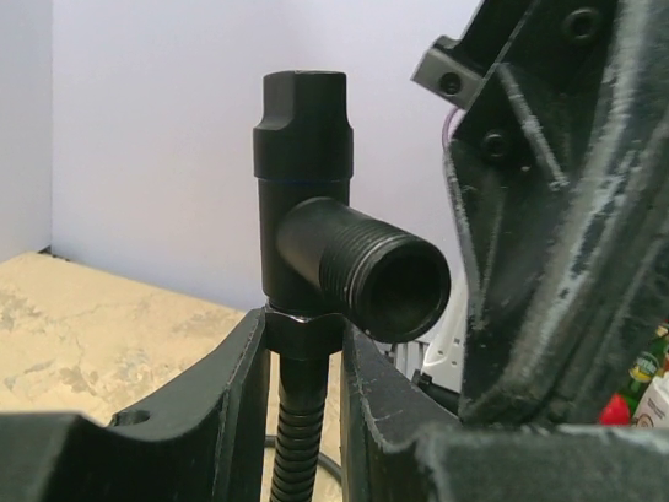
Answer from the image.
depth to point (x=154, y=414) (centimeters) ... 7.2
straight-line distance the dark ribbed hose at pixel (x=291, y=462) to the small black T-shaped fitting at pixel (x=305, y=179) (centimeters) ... 8.6
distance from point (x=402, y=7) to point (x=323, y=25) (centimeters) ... 12.6
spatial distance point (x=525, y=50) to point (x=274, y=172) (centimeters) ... 6.5
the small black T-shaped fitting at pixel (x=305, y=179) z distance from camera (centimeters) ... 12.1
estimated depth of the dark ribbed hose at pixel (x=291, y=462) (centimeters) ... 14.6
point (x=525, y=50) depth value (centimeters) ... 10.5
